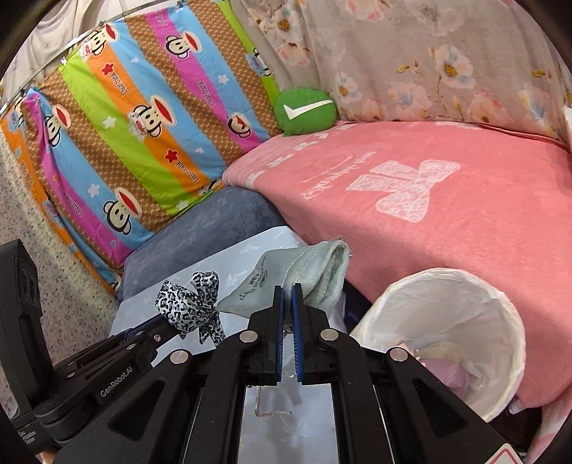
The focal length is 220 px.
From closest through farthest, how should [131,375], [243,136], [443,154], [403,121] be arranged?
[131,375], [443,154], [403,121], [243,136]

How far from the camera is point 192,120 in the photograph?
2.879 ft

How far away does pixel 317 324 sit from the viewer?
0.296 ft

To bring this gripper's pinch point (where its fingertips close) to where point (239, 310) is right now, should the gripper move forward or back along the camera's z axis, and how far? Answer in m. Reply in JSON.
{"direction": "forward", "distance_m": 0.021}

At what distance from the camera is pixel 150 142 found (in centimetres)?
79.7

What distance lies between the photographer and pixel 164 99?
747 mm

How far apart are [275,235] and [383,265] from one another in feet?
0.91

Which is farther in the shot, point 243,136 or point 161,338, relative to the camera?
point 243,136

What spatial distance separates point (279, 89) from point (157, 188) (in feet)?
2.94

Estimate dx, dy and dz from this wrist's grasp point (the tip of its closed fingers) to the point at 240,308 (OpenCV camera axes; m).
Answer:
(-0.035, 0.012, 0.021)

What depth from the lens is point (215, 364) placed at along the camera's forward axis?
0.204 feet

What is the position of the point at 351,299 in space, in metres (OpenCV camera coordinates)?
(0.184, 0.172, 0.605)

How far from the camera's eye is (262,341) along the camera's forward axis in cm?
7.9

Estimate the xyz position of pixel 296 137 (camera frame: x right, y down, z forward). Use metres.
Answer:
(0.046, -0.552, 1.101)

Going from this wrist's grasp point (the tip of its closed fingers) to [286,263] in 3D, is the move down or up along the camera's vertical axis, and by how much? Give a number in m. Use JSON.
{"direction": "up", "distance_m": 0.020}

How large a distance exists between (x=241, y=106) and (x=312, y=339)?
1220 mm

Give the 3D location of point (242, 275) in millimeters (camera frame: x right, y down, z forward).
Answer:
(-100, 78, 484)

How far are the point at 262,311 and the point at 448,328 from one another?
40.8 centimetres

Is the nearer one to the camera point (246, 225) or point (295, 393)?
point (295, 393)

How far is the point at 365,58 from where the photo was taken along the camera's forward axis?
0.67 metres

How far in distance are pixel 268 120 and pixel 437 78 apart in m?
0.92

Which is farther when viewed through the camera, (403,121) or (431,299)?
(403,121)

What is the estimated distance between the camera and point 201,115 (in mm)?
892

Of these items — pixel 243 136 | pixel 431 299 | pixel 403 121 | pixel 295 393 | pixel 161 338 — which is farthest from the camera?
pixel 243 136

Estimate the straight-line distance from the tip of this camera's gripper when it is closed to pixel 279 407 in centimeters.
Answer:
21.5

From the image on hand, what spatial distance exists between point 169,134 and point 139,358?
1.05m

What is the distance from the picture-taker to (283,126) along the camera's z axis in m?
1.16
